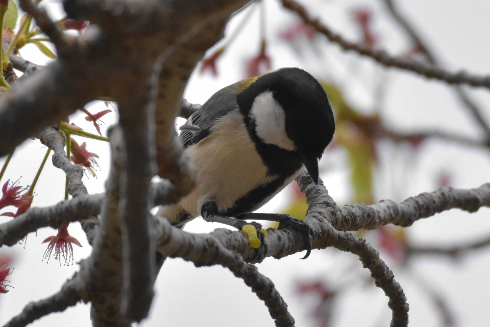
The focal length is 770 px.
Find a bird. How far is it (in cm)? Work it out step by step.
Location: (252, 148)
Edge pixels: (157, 258), (315, 79)
Apparent size = √((315 - 157)² + (258 - 79)²) = 239 px
True size ≈ 9.5 cm
Distance from the camera = focal length · true size / apparent size = 770 · 9.5 / 239 = 30.6 cm
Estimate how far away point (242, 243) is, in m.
0.231
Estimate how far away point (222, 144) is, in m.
0.303
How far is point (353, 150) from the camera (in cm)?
31.8
